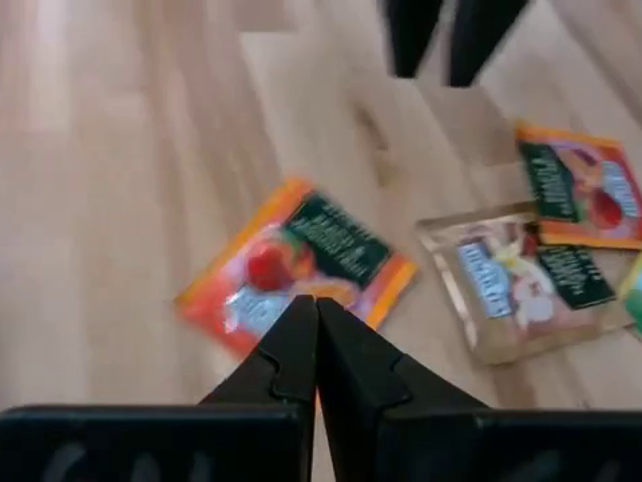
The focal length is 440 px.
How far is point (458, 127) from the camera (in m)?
0.222
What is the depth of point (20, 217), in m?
0.161
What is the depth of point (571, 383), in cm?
16.9
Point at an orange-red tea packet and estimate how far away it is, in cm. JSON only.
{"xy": [304, 252], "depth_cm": 17.1}
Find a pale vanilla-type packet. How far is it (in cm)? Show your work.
Pixel: (530, 292)
Opposite edges: (492, 208), (556, 346)
Size in pixels = √((556 - 492)² + (346 - 208)²) = 152 px
Physical size ≈ 6.4 cm
Distance from the camera = focal length × physical size / size in pixels = 440 × 6.4 / 152 = 18.5 cm
